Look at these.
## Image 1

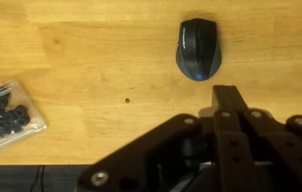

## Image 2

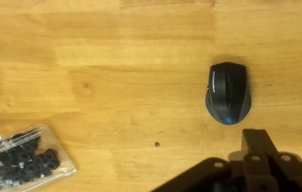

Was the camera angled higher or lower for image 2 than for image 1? Higher
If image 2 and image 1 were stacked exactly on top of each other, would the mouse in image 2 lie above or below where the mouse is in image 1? Below
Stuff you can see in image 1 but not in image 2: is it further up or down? Down
